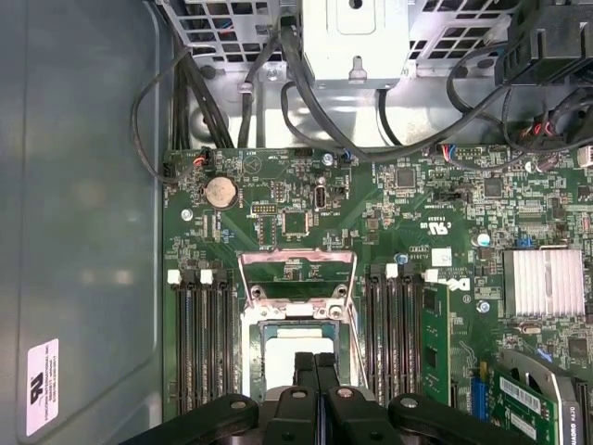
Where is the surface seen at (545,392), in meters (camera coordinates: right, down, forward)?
(0.122, 0.081, 0.177)

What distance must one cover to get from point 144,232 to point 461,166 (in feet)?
0.68

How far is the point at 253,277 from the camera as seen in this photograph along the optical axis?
0.24 meters

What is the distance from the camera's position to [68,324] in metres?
0.15

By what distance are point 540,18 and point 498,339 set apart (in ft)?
0.61

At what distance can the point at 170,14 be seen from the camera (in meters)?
0.20

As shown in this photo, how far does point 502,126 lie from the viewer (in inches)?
9.36

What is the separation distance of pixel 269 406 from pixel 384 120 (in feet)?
0.66

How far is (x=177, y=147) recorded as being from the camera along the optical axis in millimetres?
259

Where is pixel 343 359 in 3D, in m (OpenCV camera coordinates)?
(0.032, 0.086, 0.237)

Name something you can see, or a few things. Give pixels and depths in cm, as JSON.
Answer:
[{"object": "silver heat sink", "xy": [544, 283], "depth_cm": 23.1}, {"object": "cpu", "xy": [288, 346], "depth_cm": 23.2}]

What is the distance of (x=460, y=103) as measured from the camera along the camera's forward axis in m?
0.23

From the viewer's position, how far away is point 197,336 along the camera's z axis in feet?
0.79

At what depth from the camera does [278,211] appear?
24.4cm

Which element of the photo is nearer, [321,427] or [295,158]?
[321,427]

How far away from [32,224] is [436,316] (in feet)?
0.67

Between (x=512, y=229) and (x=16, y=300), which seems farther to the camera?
(x=512, y=229)
